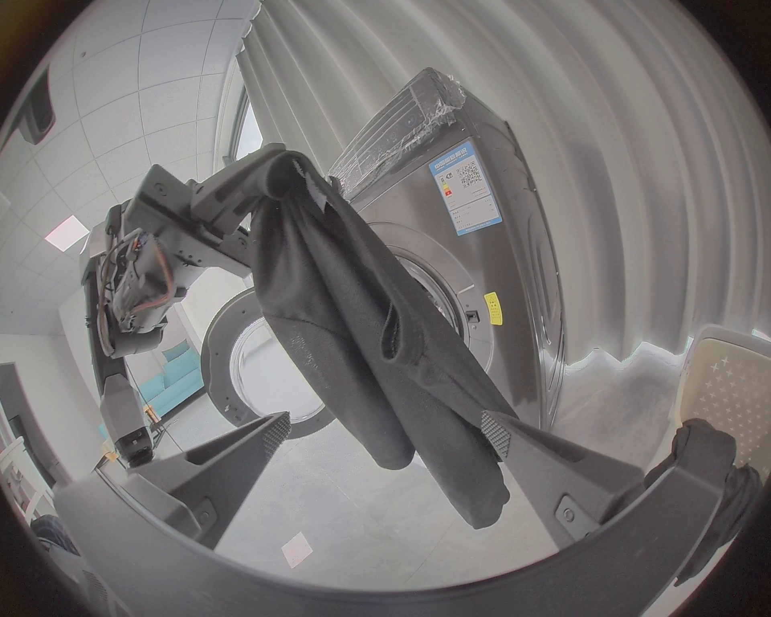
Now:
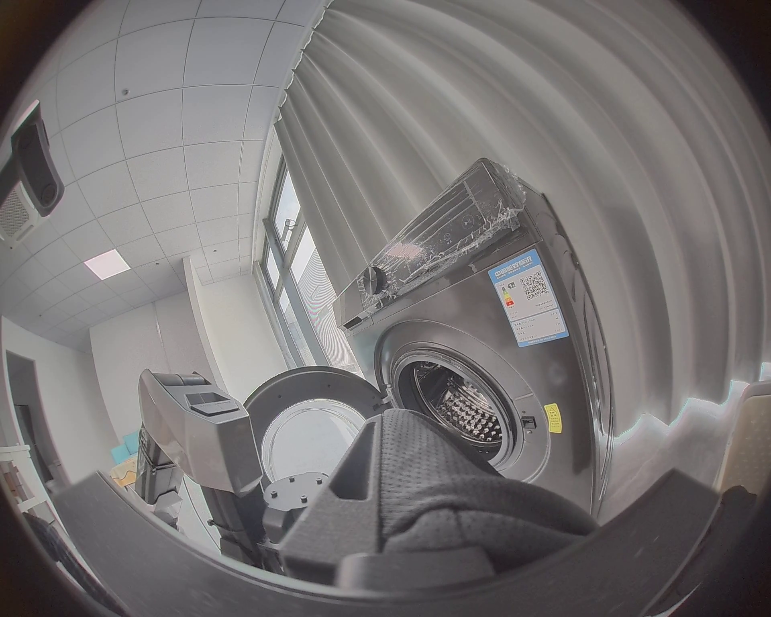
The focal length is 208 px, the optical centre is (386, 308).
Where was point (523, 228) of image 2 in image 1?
[459, 123]
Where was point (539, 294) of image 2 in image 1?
[473, 182]
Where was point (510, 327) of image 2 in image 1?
[449, 216]
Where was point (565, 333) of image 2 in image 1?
[499, 219]
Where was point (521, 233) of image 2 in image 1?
[458, 128]
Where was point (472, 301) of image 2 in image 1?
[416, 195]
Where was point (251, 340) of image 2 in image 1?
[219, 287]
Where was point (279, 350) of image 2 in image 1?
hidden
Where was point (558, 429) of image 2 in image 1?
[499, 321]
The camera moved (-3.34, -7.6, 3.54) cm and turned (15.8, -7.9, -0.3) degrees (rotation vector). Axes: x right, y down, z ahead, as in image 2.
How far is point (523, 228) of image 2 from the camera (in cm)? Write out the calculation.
In image 1: (459, 123)
Lens distortion: too large to triangulate
Depth by eye ≈ 19.8 cm
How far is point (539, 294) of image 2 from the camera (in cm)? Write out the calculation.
In image 1: (473, 182)
Lens distortion: too large to triangulate
Depth by eye ≈ 20.7 cm
